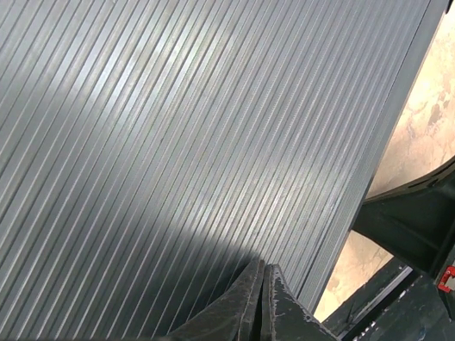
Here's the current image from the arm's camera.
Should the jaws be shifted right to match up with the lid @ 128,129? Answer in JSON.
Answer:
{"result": false}
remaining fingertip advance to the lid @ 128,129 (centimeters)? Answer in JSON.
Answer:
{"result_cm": 1.7}
